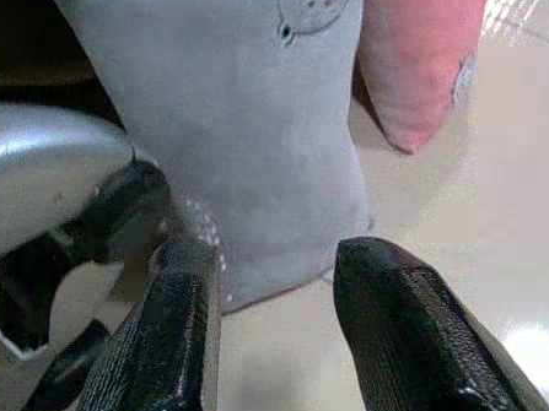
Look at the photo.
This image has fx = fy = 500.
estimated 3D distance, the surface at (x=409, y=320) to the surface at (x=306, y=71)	35.6 centimeters
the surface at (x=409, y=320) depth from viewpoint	6.9 centimeters
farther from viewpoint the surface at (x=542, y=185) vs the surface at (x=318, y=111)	the surface at (x=542, y=185)
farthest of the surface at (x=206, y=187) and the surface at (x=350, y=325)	the surface at (x=206, y=187)
